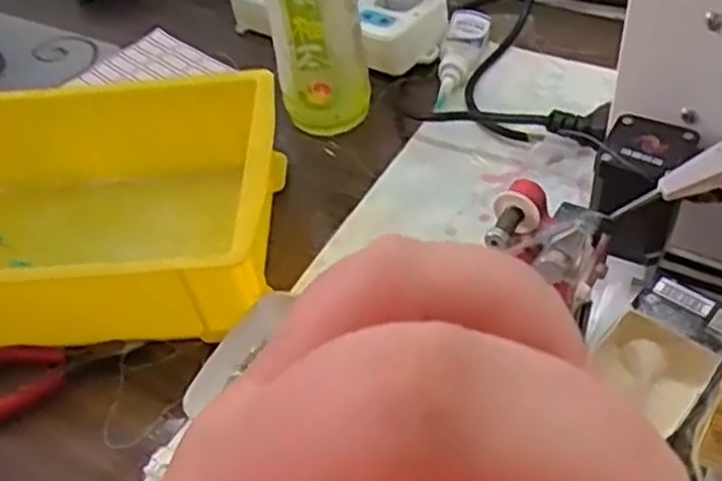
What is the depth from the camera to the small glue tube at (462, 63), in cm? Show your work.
Opposite edges: (473, 9), (437, 109)
Real span across the view ≈ 8.4 cm
Span in the image = √((473 - 437)² + (109 - 9)²) = 106 px
Focal length ≈ 750 px
Depth = focal length × real span / span in the image = 750 × 8.4 / 106 = 59.4 cm
